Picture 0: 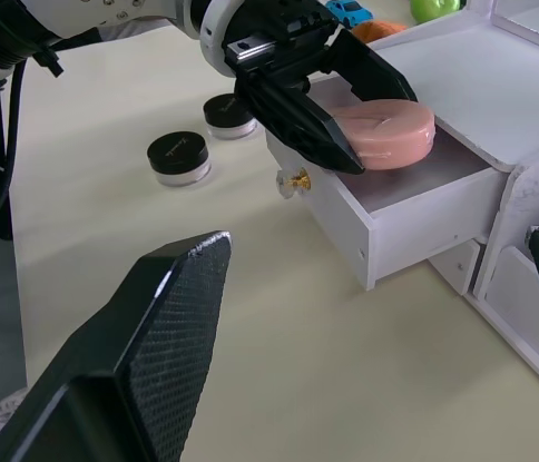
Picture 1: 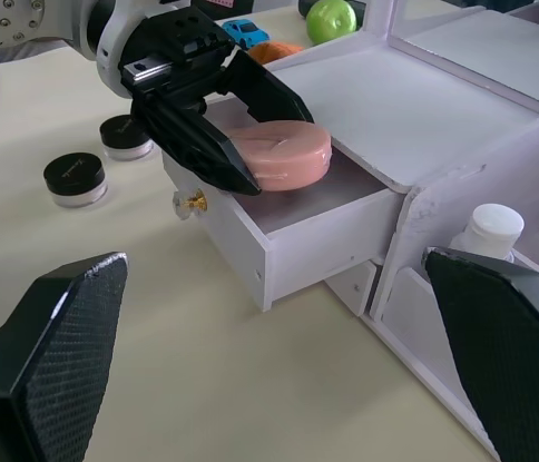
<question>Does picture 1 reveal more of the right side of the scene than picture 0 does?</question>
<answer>yes</answer>
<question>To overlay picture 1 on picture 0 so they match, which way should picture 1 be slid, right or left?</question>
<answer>right</answer>
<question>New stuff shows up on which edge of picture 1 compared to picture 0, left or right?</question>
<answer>right</answer>
